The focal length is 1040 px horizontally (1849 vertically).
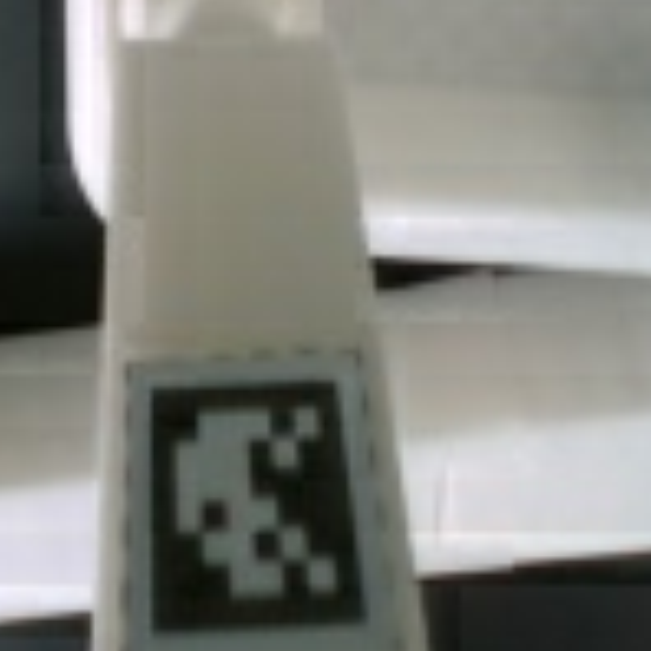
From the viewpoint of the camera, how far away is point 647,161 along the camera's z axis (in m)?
0.208

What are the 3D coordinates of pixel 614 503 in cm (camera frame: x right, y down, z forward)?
(5.8, 2.0, 21.7)

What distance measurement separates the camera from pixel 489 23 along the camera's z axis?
0.209 meters

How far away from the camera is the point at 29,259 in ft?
0.719

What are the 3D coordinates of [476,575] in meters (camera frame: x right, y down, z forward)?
(0.037, 0.035, 0.261)

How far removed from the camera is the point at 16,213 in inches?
8.47

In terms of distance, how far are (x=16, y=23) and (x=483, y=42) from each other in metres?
0.091

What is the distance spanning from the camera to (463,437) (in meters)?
0.210

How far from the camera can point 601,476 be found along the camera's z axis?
21.5 cm

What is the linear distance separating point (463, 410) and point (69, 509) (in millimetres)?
80

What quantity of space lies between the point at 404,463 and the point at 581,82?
5.5 centimetres

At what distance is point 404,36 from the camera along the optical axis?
20.8cm

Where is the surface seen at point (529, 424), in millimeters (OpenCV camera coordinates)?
(40, 11, 212)

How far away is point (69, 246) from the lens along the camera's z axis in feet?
0.719

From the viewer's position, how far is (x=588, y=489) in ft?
0.707
